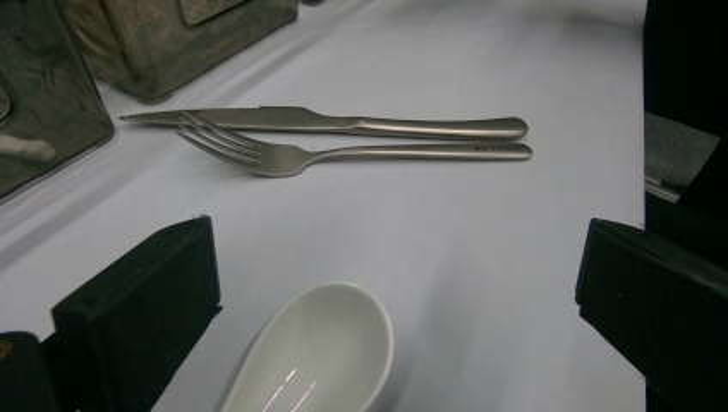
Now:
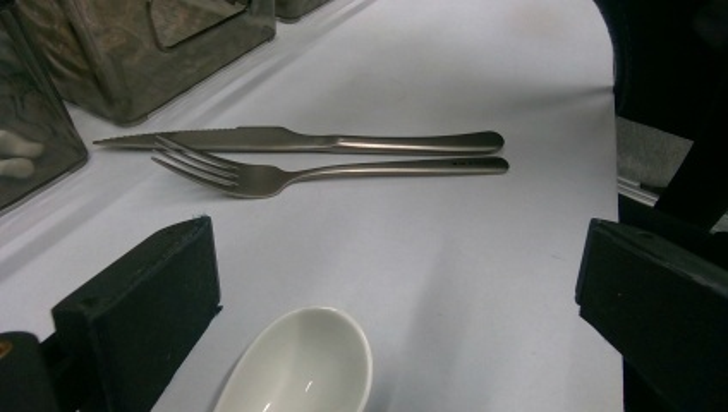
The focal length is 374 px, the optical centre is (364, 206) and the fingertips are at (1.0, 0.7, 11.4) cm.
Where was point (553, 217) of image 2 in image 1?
[577, 206]
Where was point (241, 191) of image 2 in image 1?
[263, 169]
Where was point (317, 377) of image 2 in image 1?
[335, 357]
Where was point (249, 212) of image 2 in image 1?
[269, 191]
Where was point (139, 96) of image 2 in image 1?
[164, 75]
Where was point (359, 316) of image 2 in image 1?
[379, 294]
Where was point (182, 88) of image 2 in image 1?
[206, 67]
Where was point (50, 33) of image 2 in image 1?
[81, 9]
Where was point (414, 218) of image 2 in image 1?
[435, 202]
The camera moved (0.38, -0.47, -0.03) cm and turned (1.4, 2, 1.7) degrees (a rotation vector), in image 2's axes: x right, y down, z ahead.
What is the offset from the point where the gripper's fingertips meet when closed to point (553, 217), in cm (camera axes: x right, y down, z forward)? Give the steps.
Match in image 1: (577, 206)
Lens distortion: small
Corrected for the turn = (577, 206) rotated by (-1.4, -2, -1.7) degrees = (560, 209)
Shift in y = 209 − 217 = -8 px, too small to triangulate
Estimated depth ≈ 20.5 cm
Right of the camera = (x − centre x) × depth ÷ focal length = (553 − 364) × 20.5 ÷ 374 = 10.4 cm
Down from the camera = (y − centre y) × depth ÷ focal length = (217 − 206) × 20.5 ÷ 374 = 0.6 cm
From the fingertips = (right, down, depth) − fingertips = (10.4, 0.6, 20.5) − (1.0, 0.7, 11.4) = (9.4, -0.1, 9.1) cm
Between the fingers? no
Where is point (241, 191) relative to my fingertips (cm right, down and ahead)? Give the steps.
Match in image 1: (263, 169)
Lens distortion: small
Corrected for the turn = (263, 169) rotated by (-1.4, -2, -1.7) degrees = (248, 181)
Shift in y = 181 − 191 = -10 px
Pixels from centre = 181 − 206 = -25 px
Depth = (focal length × move down − pixels from centre × move ahead) ÷ shift = (374 × (-0.47) − (-25) × (-0.03)) ÷ (-10) = (-175.78 − 0.75) ÷ (-10) = -176.53 ÷ (-10) = 17.7 cm
Right of the camera = (x − centre x) × depth ÷ focal length = (241 − 364) × 17.7 ÷ 374 = -5.8 cm
Down from the camera = (y − centre y) × depth ÷ focal length = (191 − 206) × 17.7 ÷ 374 = -0.7 cm
From the fingertips = (right, down, depth) − fingertips = (-5.8, -0.7, 17.7) − (1.0, 0.7, 11.4) = (-6.8, -1.4, 6.3) cm
Between the fingers? no
